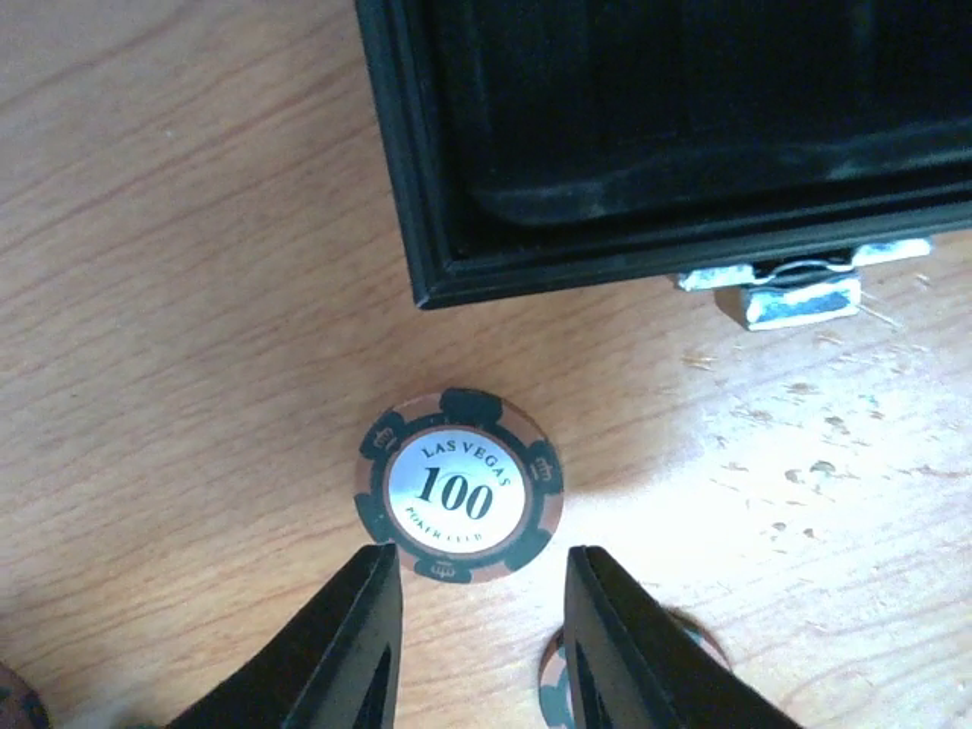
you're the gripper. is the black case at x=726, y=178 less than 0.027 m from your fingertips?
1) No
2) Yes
1
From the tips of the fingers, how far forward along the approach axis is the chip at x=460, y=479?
0.020 m.
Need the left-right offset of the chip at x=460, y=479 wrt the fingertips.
Left by 0.004 m.
